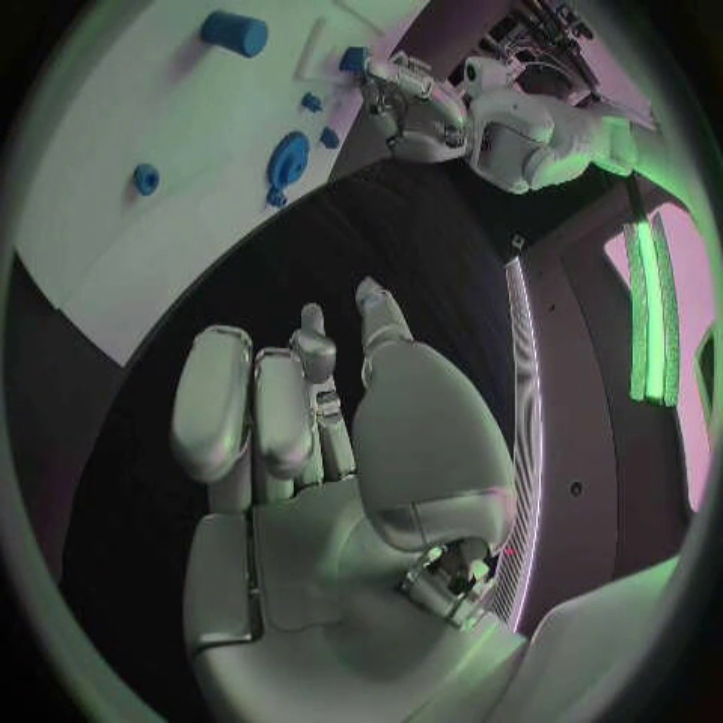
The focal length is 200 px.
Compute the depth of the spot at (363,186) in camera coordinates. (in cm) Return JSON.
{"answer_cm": 98.3}
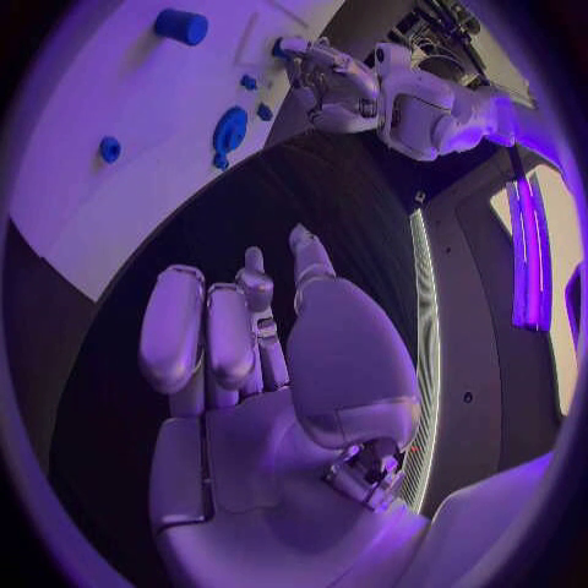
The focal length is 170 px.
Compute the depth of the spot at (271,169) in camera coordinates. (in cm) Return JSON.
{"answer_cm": 82.1}
